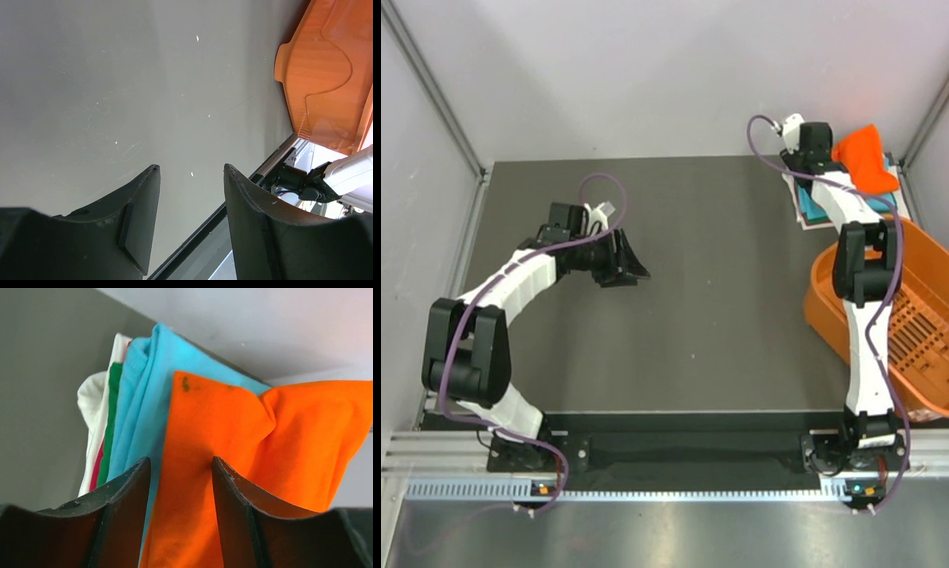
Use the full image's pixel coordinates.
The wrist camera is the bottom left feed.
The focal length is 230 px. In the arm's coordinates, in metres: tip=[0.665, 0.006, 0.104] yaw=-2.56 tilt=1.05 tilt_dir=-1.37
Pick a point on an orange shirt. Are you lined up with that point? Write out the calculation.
Orange shirt: pixel (245, 463)
Spot straight below the gripper: (180, 460)
Gap right in the picture ≈ 0.044 m
Gap up in the picture ≈ -0.002 m
Picture right, in the arm's axes = (cos(yaw), sin(yaw)) = (cos(-2.56), sin(-2.56)) = (-0.836, -0.549)
Picture up, in the arm's axes = (-sin(yaw), cos(yaw)) = (0.549, -0.836)
Move = gap right * picture right + gap up * picture up = 0.044 * (-0.836, -0.549) + (-0.002) * (0.549, -0.836) = (-0.038, -0.022) m
Goal = tip + move = (0.665, 0.006) + (-0.038, -0.022) = (0.627, -0.016) m
Distance to move = sqrt((-0.038)^2 + (-0.022)^2) = 0.044 m
Lined up (within 0.02 m)? 0.044 >= 0.02, so no
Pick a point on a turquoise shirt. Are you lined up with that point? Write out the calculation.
Turquoise shirt: pixel (140, 393)
Spot straight below the gripper: (180, 460)
Gap right in the picture ≈ -0.022 m
Gap up in the picture ≈ 0.045 m
Picture right, in the arm's axes = (cos(yaw), sin(yaw)) = (cos(-2.56), sin(-2.56)) = (-0.836, -0.549)
Picture up, in the arm's axes = (-sin(yaw), cos(yaw)) = (0.549, -0.836)
Move = gap right * picture right + gap up * picture up = -0.022 * (-0.836, -0.549) + 0.045 * (0.549, -0.836) = (0.043, -0.026) m
Goal = tip + move = (0.665, 0.006) + (0.043, -0.026) = (0.708, -0.020) m
Distance to move = sqrt(0.043^2 + (-0.026)^2) = 0.050 m
Lined up (within 0.02 m)? 0.050 >= 0.02, so no
